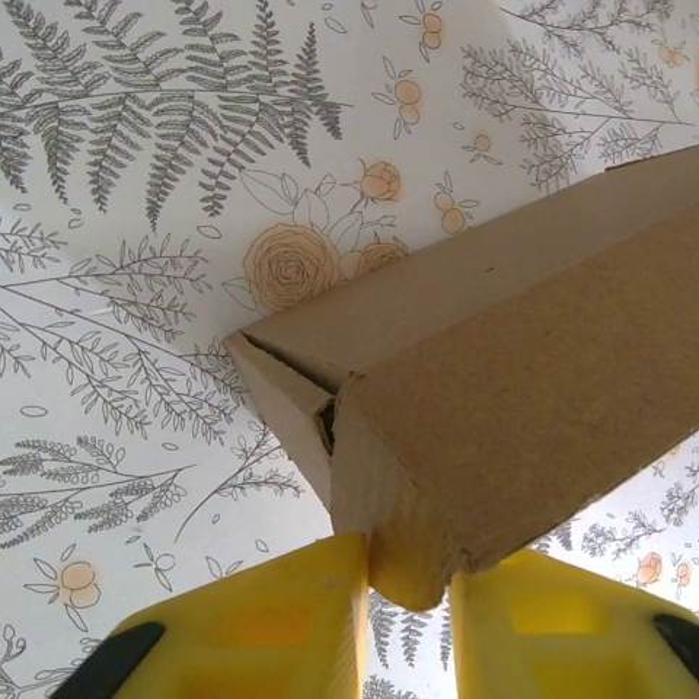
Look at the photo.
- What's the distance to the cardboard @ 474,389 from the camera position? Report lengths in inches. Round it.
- approximately 3 inches
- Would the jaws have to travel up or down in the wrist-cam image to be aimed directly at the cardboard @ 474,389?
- up
